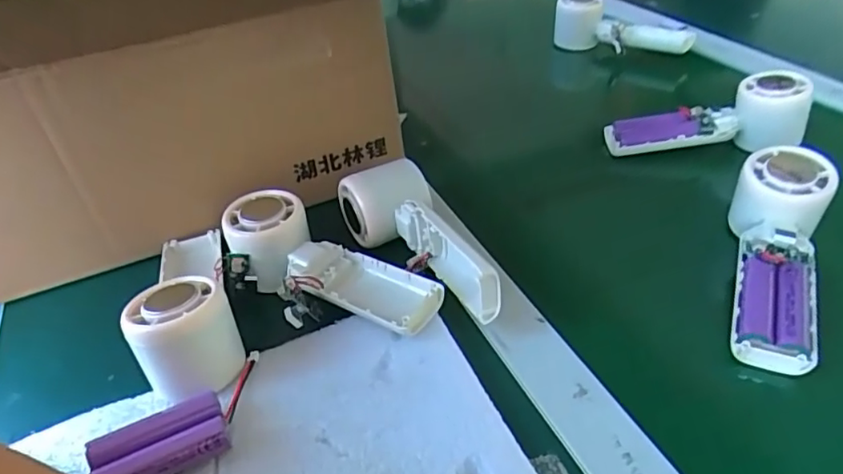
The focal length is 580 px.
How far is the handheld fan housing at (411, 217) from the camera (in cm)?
40.1
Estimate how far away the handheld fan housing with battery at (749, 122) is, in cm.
52.0
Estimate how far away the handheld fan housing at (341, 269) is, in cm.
38.3
